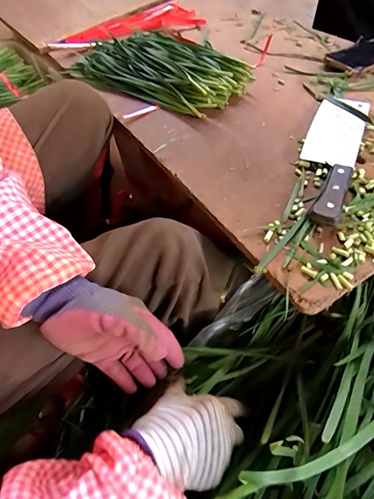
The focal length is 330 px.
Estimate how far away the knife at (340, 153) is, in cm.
44.6
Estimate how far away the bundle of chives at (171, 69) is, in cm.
61.4
